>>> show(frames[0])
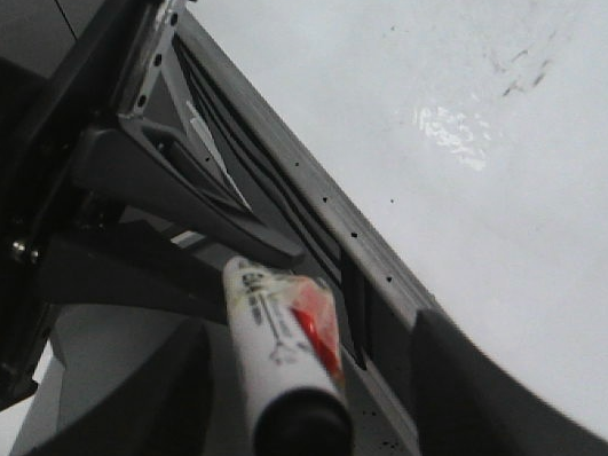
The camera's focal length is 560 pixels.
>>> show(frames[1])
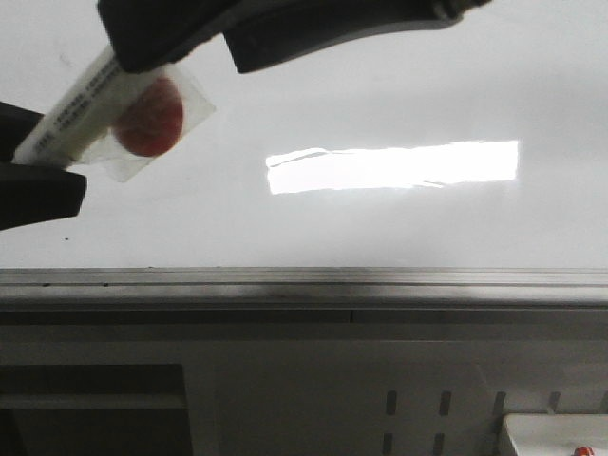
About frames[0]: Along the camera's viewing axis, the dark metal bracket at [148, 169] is 17 centimetres out.
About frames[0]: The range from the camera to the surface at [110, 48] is 18 centimetres.
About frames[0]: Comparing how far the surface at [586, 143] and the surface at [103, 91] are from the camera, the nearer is the surface at [103, 91].
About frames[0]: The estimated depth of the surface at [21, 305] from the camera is 18 centimetres.
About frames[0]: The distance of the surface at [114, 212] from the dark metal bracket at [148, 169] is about 3 centimetres.
